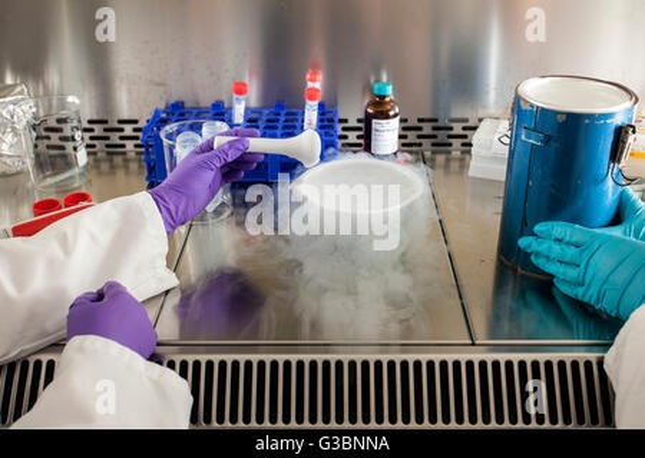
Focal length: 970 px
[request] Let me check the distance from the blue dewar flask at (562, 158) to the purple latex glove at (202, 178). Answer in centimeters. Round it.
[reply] 43 centimetres.
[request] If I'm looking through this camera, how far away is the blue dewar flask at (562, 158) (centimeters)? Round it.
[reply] 105 centimetres.
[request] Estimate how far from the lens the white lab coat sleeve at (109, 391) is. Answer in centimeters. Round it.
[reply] 94 centimetres.
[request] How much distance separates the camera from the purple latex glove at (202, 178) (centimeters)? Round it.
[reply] 119 centimetres.
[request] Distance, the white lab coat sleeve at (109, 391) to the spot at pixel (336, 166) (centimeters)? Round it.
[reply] 54 centimetres.
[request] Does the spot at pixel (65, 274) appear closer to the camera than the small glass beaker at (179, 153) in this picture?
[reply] Yes.
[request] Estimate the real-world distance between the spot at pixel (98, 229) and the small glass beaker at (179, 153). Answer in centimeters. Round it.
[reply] 24 centimetres.
